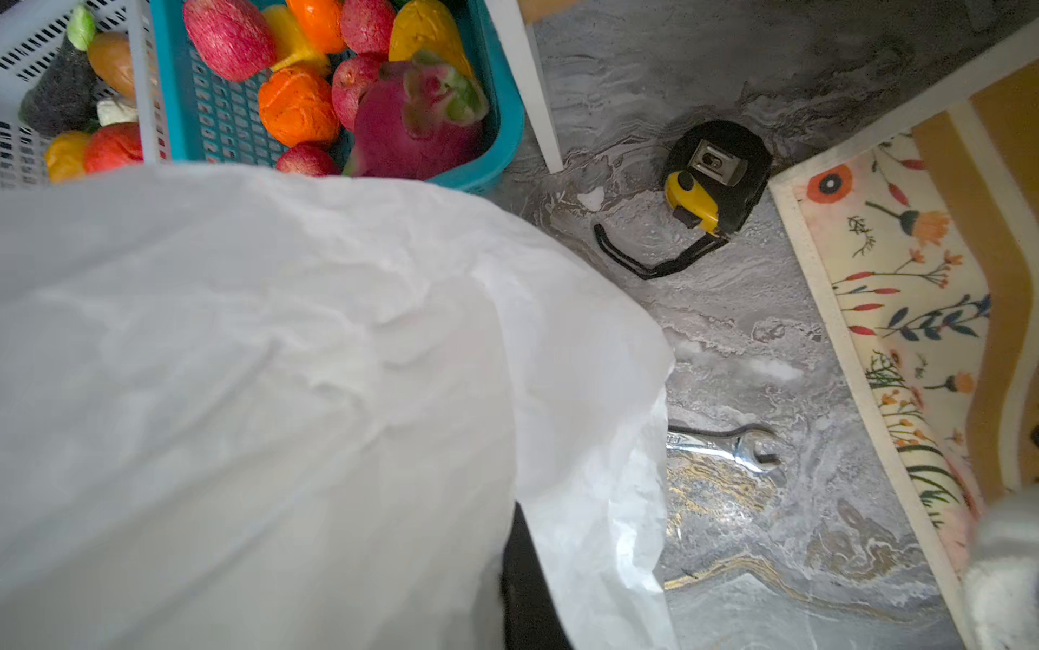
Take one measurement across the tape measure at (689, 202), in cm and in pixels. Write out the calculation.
True span ≈ 6.4 cm
Edges: (662, 175), (728, 241)
Span in the image = √((728 − 662)² + (241 − 175)²) = 93 px
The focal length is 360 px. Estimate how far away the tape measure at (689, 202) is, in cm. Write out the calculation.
Distance = focal length × true span / span in the image = 360 × 6.4 / 93 = 24.8 cm
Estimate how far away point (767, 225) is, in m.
0.265
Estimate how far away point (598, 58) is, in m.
0.298
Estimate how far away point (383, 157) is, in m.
0.251
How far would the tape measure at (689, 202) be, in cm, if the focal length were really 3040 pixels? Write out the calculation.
Distance = focal length × true span / span in the image = 3040 × 6.4 / 93 = 209.2 cm
